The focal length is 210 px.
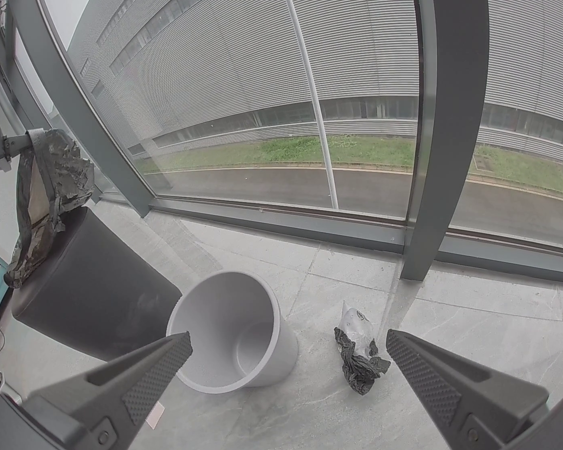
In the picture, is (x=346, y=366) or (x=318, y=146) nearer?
(x=346, y=366)

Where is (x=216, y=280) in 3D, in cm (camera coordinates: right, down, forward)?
(-13.6, 11.5, 41.6)

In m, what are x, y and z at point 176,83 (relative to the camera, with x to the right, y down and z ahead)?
(-0.313, -0.424, 0.518)

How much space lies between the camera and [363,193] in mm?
556

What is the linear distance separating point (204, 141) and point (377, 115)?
544mm

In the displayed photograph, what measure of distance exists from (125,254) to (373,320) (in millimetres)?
613

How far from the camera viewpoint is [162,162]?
88.1 centimetres

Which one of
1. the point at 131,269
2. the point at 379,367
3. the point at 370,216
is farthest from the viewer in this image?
the point at 370,216

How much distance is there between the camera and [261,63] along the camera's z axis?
0.40m

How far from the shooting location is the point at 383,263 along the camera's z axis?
0.54 m

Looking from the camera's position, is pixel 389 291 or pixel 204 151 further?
pixel 204 151

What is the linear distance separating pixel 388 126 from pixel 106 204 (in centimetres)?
240.7

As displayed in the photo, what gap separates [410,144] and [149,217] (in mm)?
1353

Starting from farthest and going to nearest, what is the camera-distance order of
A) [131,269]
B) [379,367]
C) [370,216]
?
[370,216] → [131,269] → [379,367]

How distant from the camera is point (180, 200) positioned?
3.510 ft

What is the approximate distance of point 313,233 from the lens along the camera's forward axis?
0.66m

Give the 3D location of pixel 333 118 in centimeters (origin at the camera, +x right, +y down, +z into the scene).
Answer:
(11.5, -23.6, 43.2)

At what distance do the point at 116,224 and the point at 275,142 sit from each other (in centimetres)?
144.2

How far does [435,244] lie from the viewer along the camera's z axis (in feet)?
1.20

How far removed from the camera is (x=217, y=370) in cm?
38.1

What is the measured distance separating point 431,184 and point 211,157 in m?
0.68

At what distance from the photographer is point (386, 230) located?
1.841ft

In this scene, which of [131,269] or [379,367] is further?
[131,269]
